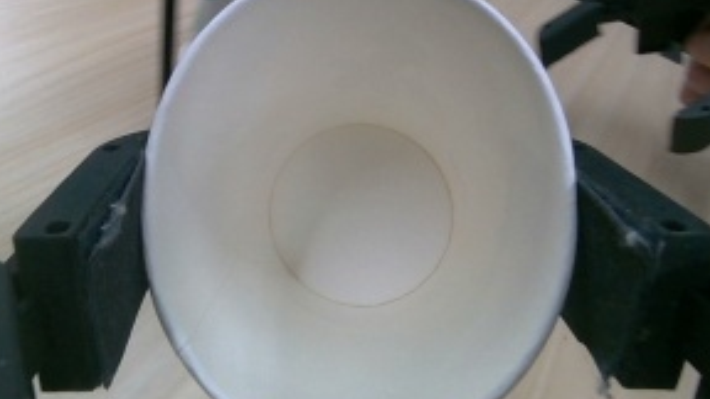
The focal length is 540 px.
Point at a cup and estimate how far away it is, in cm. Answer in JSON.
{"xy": [361, 205], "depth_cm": 11.8}
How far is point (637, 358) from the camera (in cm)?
7.1
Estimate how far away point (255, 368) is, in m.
0.085
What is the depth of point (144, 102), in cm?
29.2
